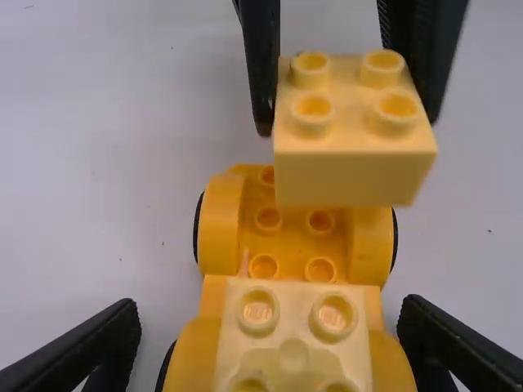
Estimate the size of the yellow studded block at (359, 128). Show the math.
True size ≈ 3.2 cm
Endpoints: (273, 131), (430, 126)
Size in the image = √((430 - 273)² + (131 - 126)²) = 157 px
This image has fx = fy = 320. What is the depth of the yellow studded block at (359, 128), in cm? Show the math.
Distance from the camera = focal length × true size / size in the image = 320 × 3.2 / 157 = 6.5 cm
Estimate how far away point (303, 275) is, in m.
0.093
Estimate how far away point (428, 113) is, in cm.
7.1
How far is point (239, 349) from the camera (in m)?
0.066
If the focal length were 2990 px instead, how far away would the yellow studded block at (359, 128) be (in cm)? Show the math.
Distance from the camera = focal length × true size / size in the image = 2990 × 3.2 / 157 = 60.9 cm
